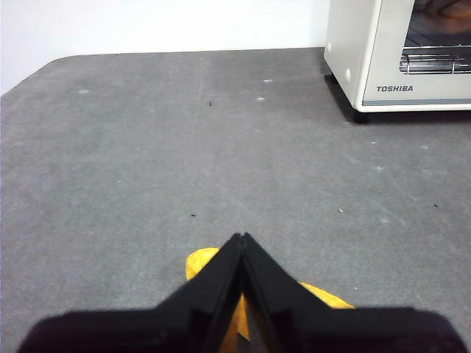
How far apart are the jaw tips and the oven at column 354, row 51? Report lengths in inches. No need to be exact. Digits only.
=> 14
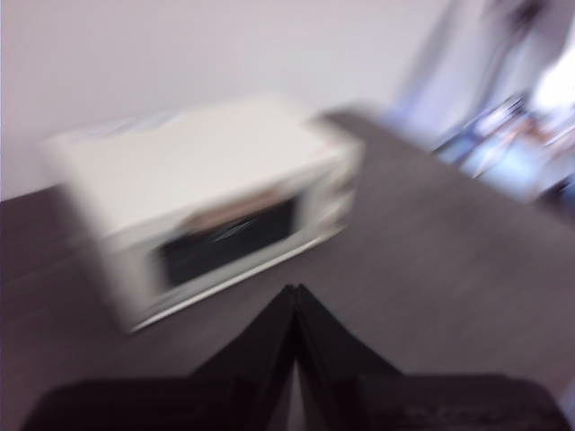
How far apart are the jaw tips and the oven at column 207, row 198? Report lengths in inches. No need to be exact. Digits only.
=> 15
